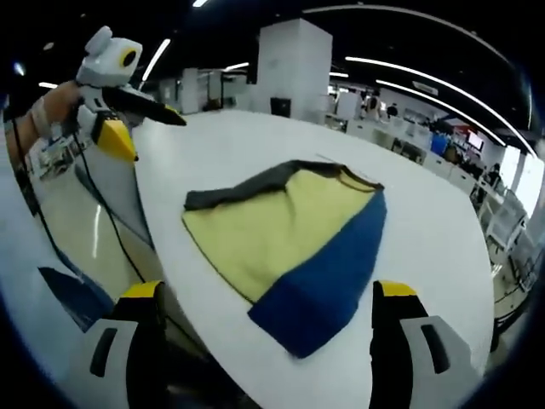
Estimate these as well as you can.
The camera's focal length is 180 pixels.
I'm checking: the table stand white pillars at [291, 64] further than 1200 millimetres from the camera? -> Yes.
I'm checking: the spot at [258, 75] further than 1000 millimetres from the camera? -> Yes.
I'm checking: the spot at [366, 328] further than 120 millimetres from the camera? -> Yes.
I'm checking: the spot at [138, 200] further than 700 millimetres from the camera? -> No.
